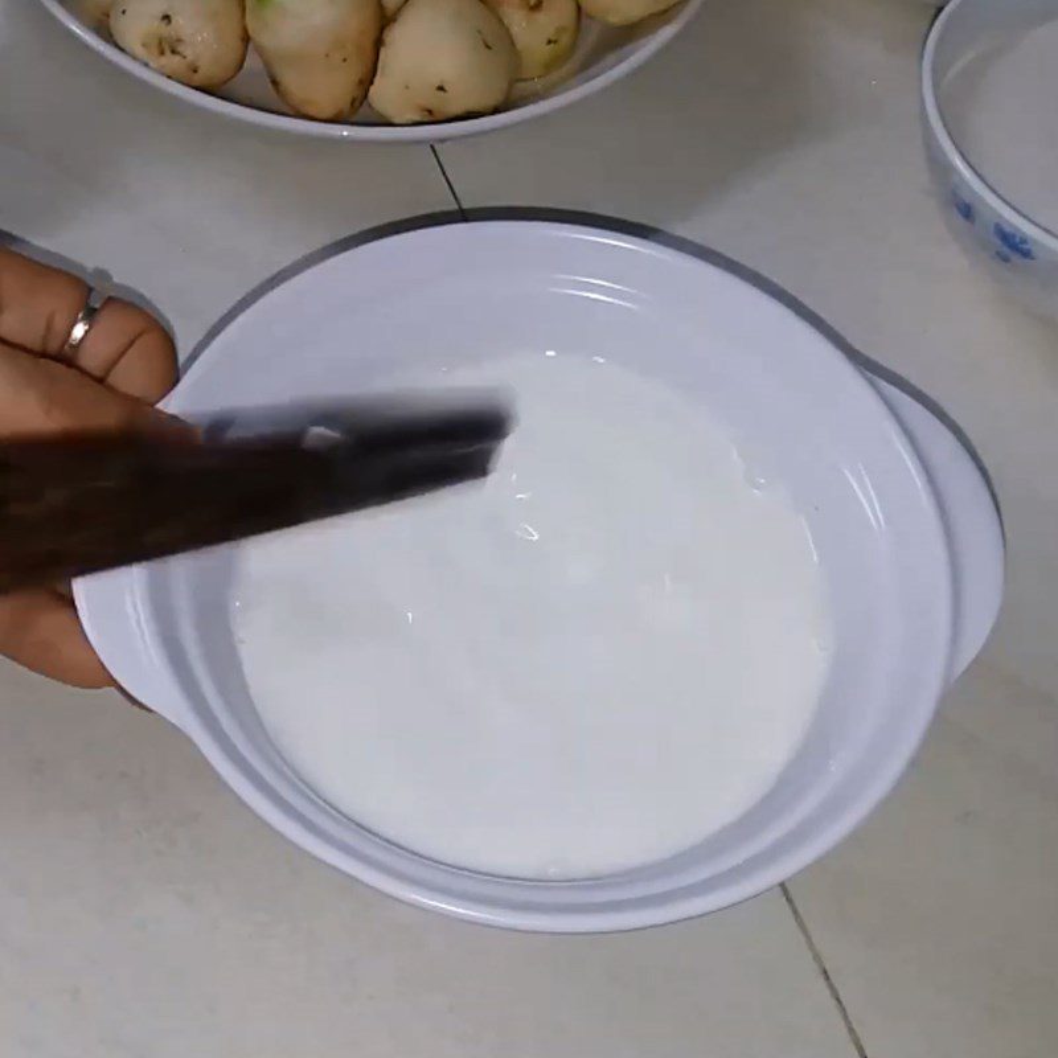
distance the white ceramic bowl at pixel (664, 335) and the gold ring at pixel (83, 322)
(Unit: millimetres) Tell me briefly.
Somewhere around 145 millimeters.
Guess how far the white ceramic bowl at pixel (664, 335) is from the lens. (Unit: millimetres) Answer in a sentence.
It's about 515 millimeters away.
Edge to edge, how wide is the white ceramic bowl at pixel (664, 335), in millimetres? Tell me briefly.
Maybe 216 millimeters.
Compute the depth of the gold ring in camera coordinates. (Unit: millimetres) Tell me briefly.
About 525 millimeters from the camera.
